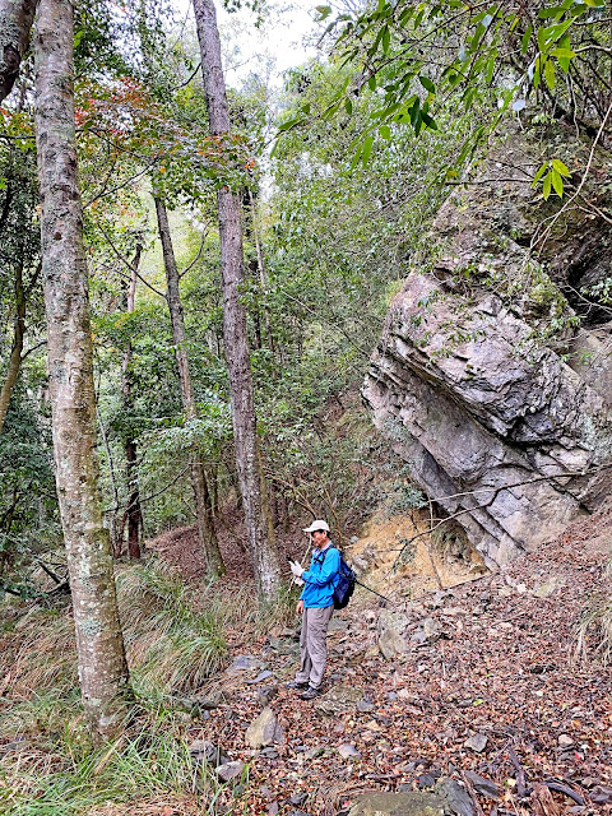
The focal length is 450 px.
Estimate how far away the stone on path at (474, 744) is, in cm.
317.6
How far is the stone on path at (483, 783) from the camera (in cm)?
277.3
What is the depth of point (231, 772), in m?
3.213
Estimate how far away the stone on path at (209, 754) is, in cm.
338.3
